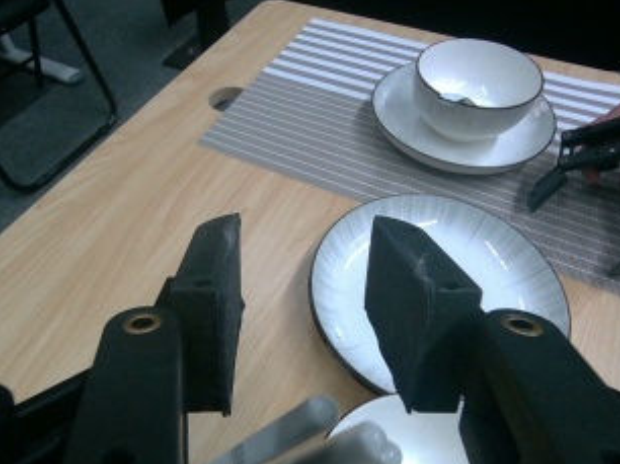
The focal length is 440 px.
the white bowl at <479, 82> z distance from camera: 45.2 centimetres
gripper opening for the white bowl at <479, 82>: 11.5 centimetres
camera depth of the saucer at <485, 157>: 43.5 centimetres
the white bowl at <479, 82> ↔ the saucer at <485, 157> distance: 8.3 centimetres
